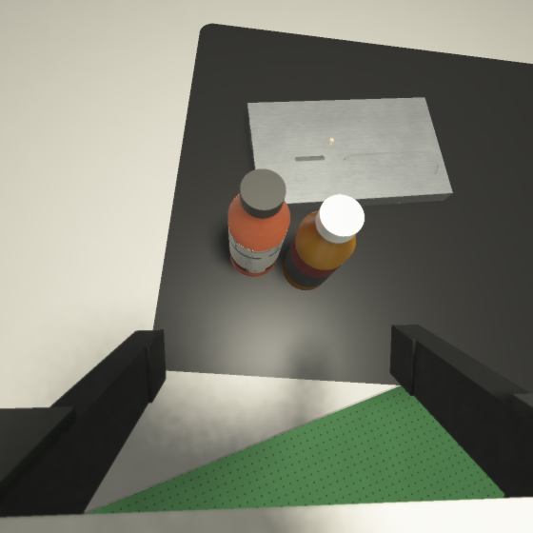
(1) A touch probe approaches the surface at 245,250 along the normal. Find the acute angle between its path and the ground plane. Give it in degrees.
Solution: around 0 degrees
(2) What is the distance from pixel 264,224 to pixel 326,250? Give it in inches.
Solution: around 1.9 inches
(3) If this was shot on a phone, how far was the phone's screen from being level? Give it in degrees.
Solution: around 17 degrees
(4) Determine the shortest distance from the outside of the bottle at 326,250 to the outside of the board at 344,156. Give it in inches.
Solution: around 1.7 inches
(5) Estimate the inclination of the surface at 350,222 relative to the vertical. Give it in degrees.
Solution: around 90 degrees
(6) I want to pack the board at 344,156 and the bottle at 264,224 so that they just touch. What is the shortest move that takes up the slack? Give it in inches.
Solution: around 0.9 inches
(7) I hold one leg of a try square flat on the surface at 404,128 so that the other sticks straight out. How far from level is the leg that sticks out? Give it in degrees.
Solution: around 90 degrees
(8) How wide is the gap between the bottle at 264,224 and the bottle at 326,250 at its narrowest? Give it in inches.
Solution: around 0.3 inches
